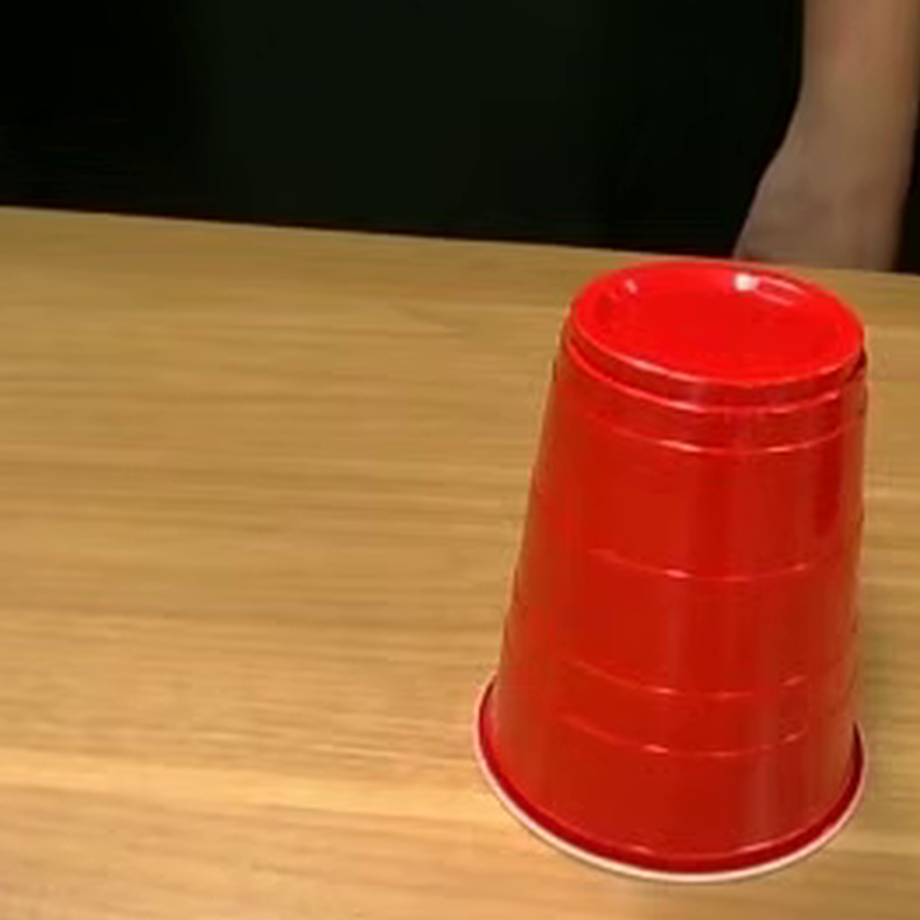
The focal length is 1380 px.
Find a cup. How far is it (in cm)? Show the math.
Location: (669, 711)
Edge pixels: (669, 264), (669, 876)
Apparent size = 876 - 264 = 612 px
Real size ≈ 13.4 cm
Distance = focal length * real size / apparent size = 1380 * 13.4 / 612 = 30.2 cm
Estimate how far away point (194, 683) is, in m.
0.345
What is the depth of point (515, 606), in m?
0.308
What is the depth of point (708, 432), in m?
0.260
